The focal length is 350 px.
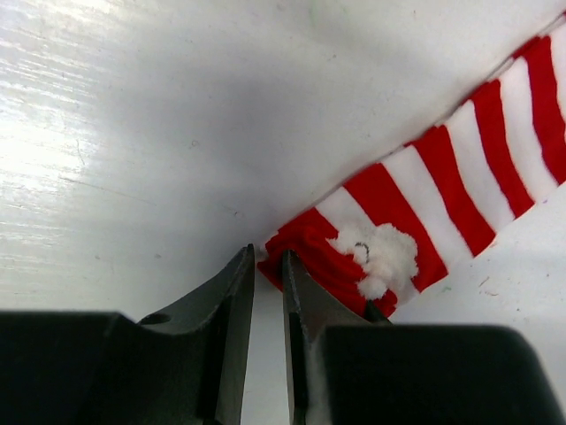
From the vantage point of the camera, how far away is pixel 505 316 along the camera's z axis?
0.245 meters

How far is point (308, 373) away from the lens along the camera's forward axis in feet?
0.160

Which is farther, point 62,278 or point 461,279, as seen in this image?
point 461,279

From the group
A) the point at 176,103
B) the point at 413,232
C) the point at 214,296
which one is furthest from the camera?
the point at 413,232

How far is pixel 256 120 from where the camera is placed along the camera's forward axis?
5.19 inches

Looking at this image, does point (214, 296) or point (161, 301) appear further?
point (161, 301)

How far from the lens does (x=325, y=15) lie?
0.409 feet

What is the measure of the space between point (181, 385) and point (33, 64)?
10.5cm

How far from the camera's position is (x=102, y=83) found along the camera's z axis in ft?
0.363

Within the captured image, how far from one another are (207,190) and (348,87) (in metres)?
0.070

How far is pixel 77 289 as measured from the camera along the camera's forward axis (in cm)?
13.5

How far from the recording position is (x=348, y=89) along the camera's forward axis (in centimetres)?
13.9

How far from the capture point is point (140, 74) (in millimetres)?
113

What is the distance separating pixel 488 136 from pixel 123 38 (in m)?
0.163

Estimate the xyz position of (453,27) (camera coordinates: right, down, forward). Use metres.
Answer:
(0.072, -0.078, 0.143)

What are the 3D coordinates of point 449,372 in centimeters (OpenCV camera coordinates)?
(1.5, 1.4, 3.1)

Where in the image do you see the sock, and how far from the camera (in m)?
[416, 221], 0.170 m

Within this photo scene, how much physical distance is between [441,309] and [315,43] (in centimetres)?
17.6
